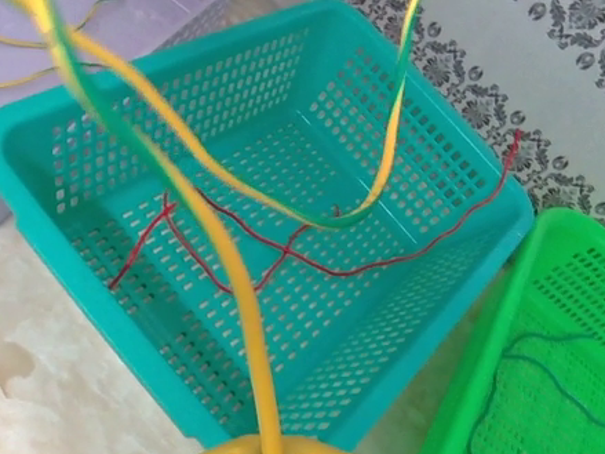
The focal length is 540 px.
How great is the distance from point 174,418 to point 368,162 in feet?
1.11

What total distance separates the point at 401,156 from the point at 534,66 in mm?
146

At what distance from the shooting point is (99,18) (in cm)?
49.0

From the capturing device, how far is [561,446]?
48.4cm

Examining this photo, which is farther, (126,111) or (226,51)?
(226,51)

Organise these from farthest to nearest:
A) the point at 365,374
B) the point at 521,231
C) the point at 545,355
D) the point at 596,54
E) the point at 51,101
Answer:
the point at 545,355
the point at 596,54
the point at 521,231
the point at 365,374
the point at 51,101

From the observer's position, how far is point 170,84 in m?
0.37

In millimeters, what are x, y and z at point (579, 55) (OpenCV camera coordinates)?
(239, -147, 489)

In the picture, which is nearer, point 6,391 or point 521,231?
point 6,391

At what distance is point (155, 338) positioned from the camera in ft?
1.20

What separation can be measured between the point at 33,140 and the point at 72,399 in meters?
0.16

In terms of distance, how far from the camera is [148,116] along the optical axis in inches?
14.91

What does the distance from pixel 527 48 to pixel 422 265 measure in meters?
0.22

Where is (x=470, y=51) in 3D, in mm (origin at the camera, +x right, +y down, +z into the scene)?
(162, -169, 543)

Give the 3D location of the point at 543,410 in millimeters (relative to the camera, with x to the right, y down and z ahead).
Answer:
(220, 168, 496)

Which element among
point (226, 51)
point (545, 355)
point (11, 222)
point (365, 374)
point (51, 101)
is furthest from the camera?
point (545, 355)

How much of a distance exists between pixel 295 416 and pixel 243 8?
44.8 cm

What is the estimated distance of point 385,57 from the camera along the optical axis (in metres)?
0.48

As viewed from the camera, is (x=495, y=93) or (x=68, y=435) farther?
(x=495, y=93)

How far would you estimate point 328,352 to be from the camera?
415mm

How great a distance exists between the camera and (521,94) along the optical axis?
0.53 m

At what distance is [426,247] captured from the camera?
19.13 inches

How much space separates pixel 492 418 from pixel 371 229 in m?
0.20
